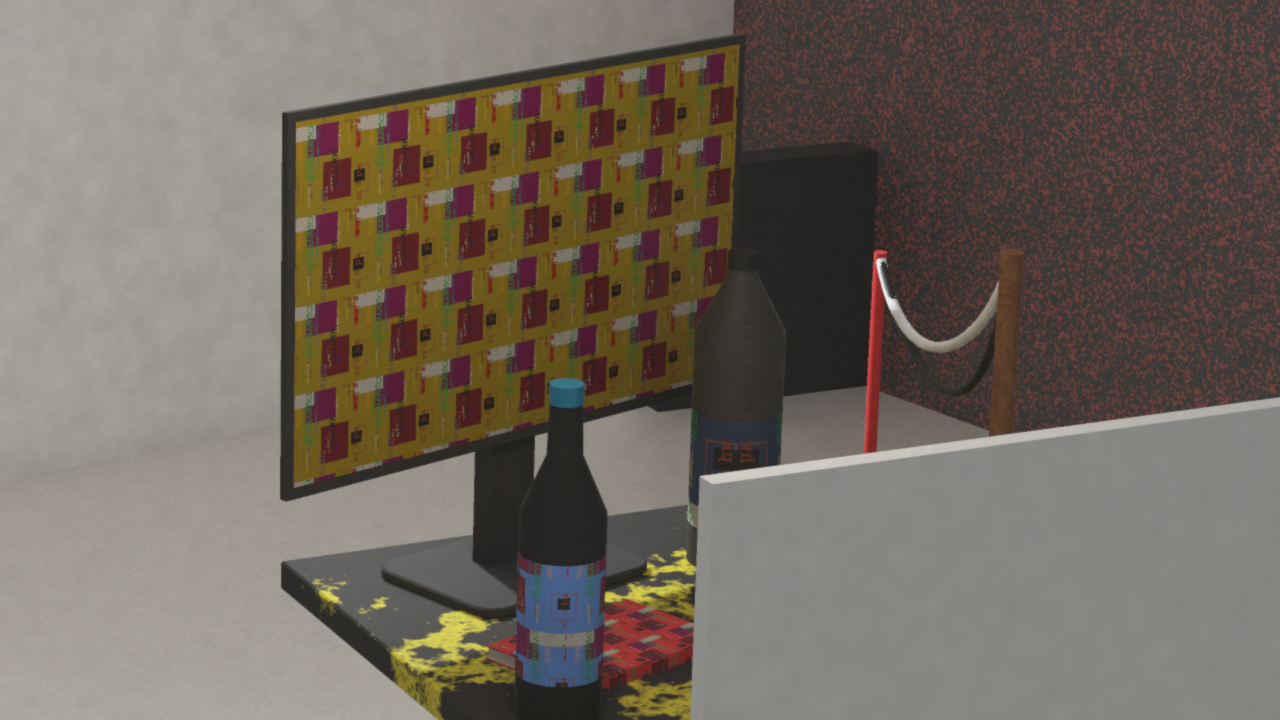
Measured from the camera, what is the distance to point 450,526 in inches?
234.51

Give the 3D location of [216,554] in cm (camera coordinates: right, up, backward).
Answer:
(-66.0, -30.3, -579.5)

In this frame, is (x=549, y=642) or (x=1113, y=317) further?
(x=1113, y=317)

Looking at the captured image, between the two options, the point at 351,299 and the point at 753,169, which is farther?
the point at 753,169

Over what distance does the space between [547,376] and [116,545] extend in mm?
2406

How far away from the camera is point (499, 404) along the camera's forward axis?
350.5 cm

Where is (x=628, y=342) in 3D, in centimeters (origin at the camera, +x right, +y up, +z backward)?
(-1.1, 1.7, -361.2)

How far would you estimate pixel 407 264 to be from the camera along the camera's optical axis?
11.090 feet

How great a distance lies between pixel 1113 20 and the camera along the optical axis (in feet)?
20.172

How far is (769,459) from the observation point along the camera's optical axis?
11.735 feet

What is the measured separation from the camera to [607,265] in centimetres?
356.7

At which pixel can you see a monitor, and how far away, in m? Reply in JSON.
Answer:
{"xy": [499, 277], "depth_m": 3.467}

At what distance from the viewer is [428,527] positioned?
5948 mm

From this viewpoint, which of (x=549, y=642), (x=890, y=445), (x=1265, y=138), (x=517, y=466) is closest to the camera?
(x=549, y=642)

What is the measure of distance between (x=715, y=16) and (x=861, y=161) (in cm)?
44.3

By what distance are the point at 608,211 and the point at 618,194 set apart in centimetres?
1.9

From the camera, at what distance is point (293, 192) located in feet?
10.709

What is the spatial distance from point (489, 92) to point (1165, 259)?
2.920 metres
